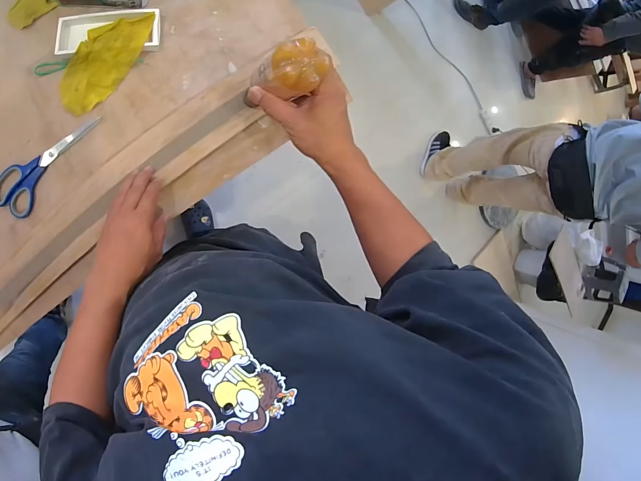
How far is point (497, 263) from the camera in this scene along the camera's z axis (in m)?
1.898

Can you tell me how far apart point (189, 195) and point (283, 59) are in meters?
0.270

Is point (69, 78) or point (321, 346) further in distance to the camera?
point (69, 78)

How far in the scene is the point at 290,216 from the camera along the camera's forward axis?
1393 millimetres

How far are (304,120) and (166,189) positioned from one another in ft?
0.775

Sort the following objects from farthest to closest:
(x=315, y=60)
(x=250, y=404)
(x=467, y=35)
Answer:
(x=467, y=35) → (x=315, y=60) → (x=250, y=404)

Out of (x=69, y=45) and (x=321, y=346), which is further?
(x=69, y=45)

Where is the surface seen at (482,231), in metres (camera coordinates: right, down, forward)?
(0.939, -0.033, 1.897)

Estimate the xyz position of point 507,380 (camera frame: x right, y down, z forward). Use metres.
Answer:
(0.126, 0.094, 0.198)

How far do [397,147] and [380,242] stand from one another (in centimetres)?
130.1

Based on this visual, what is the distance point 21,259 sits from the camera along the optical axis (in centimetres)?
37.2

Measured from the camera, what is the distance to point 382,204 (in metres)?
0.391

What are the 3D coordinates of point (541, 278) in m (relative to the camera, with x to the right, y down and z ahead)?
(1.383, 0.262, 1.885)

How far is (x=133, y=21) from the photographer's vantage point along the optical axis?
0.383 m

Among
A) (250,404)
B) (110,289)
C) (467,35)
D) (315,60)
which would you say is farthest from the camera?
(467,35)

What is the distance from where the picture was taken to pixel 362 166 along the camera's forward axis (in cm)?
39.0

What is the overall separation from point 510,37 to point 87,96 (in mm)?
2532

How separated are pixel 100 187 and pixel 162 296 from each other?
0.697 feet

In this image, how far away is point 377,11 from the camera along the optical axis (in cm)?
141.7

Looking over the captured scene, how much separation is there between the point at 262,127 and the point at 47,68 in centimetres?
35.2

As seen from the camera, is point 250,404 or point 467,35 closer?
point 250,404

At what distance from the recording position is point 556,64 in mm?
1722

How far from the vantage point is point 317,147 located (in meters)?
0.381
